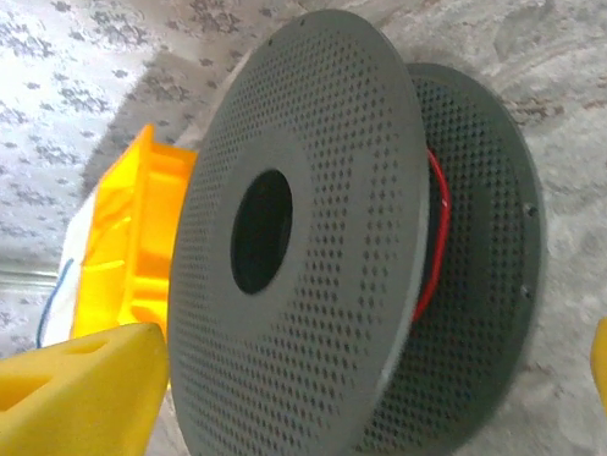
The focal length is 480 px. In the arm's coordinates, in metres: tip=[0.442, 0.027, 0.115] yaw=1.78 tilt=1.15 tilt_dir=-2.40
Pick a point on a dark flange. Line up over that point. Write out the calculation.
Dark flange: at (293, 300)
Spot straight below the gripper: (604, 358)
Offset right in the picture: about -0.077 m
Offset up in the picture: about 0.022 m
Picture right, in the arm's axes = (cos(yaw), sin(yaw)) = (cos(1.78), sin(1.78)) = (-0.208, 0.978)
Picture up, in the arm's axes = (-sin(yaw), cos(yaw)) = (-0.978, -0.208)
Move = offset right * picture right + offset up * picture up = -0.077 * (-0.208, 0.978) + 0.022 * (-0.978, -0.208) = (-0.005, -0.080) m
New position = tip + move = (0.442, 0.027) + (-0.005, -0.080) = (0.437, -0.053) m
Length of the move = sqrt((-0.005)^2 + (-0.080)^2) = 0.080 m
Lined up to begin with (within 0.02 m)? 0.080 >= 0.02, so no
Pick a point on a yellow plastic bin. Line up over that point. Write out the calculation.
Yellow plastic bin: at (109, 300)
Spot straight below the gripper: (604, 358)
Offset right in the picture: about -0.362 m
Offset up in the picture: about 0.065 m
Picture right, in the arm's axes = (cos(yaw), sin(yaw)) = (cos(1.78), sin(1.78)) = (-0.208, 0.978)
Picture up, in the arm's axes = (-sin(yaw), cos(yaw)) = (-0.978, -0.208)
Move = offset right * picture right + offset up * picture up = -0.362 * (-0.208, 0.978) + 0.065 * (-0.978, -0.208) = (0.012, -0.368) m
New position = tip + move = (0.442, 0.027) + (0.012, -0.368) = (0.454, -0.341) m
Length of the move = sqrt(0.012^2 + (-0.368)^2) = 0.368 m
Lined up to begin with (within 0.02 m)? 0.368 >= 0.02, so no
